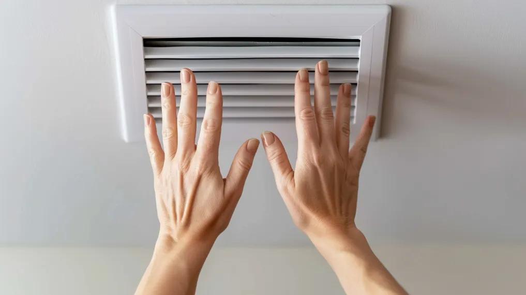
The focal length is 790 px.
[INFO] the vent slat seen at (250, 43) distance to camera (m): 0.989
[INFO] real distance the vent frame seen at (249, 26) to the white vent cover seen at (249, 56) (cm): 3.8
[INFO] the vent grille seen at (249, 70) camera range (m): 1.005
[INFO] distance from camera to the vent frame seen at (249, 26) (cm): 96.7
